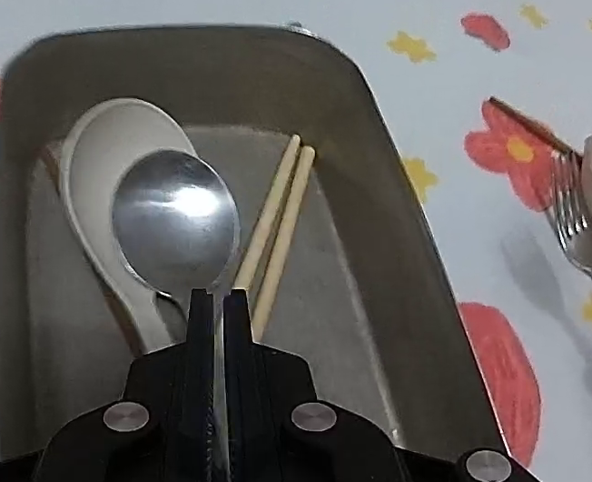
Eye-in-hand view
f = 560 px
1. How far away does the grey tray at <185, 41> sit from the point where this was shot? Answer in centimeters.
18.3
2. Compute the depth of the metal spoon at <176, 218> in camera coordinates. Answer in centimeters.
17.6
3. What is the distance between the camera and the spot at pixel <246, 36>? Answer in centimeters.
18.9
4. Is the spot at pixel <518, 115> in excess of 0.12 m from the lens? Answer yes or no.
yes
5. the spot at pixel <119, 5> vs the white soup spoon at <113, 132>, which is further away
spot at pixel <119, 5>
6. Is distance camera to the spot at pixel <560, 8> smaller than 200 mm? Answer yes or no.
no
